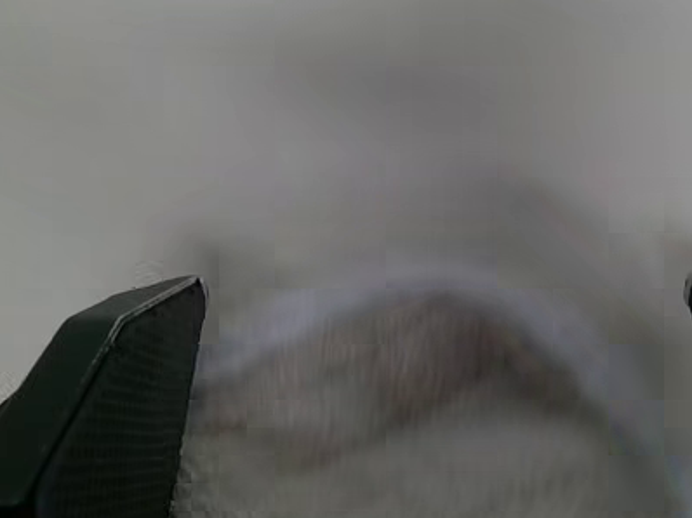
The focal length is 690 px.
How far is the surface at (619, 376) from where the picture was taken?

91 millimetres.

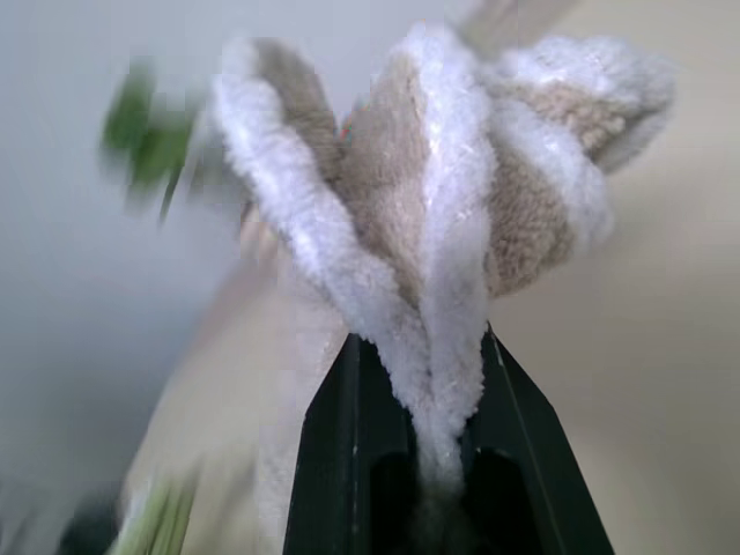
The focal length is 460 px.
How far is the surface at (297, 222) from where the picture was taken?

65 millimetres.

